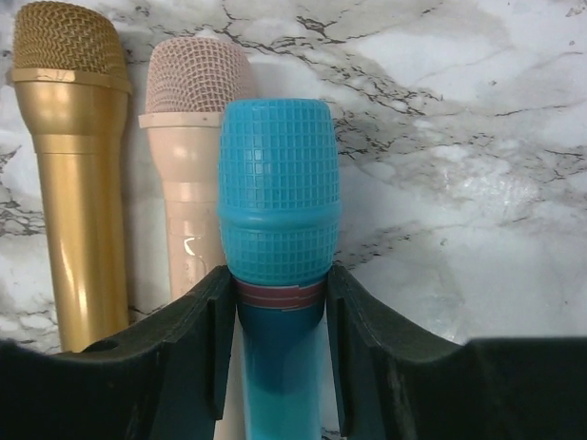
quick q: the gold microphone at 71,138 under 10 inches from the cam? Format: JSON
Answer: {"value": true}
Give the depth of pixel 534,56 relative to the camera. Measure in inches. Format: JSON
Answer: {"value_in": 5.8}
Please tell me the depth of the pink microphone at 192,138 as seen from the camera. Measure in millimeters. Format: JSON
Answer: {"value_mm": 143}
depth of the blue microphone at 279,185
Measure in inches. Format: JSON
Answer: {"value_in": 4.6}
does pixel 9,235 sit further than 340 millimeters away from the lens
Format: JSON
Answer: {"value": false}
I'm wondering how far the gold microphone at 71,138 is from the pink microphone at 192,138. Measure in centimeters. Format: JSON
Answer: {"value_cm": 6.3}
